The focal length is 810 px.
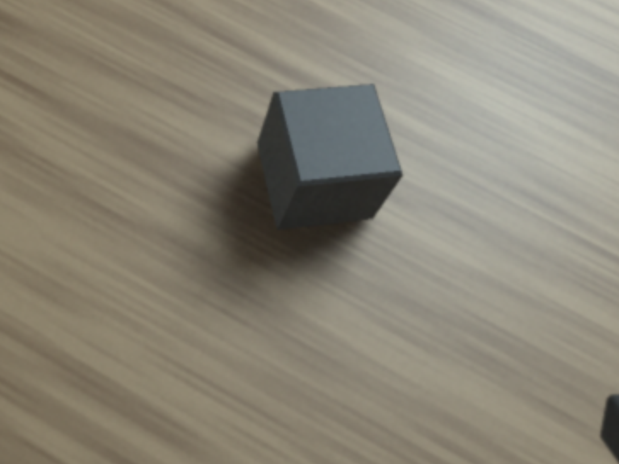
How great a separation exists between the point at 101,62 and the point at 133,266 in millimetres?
93

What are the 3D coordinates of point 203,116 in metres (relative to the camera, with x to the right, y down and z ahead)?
(-0.043, -0.047, 0.327)

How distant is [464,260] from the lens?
32.7cm

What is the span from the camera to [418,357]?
0.306 m

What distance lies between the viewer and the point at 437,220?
33.2 centimetres

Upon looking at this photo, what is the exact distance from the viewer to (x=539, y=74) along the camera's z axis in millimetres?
376

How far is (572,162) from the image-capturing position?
359 millimetres

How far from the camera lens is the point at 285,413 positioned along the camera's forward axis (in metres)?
0.285

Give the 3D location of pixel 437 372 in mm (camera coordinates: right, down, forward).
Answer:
(46, 51, 305)

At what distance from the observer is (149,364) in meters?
0.281

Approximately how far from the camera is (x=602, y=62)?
0.388 meters
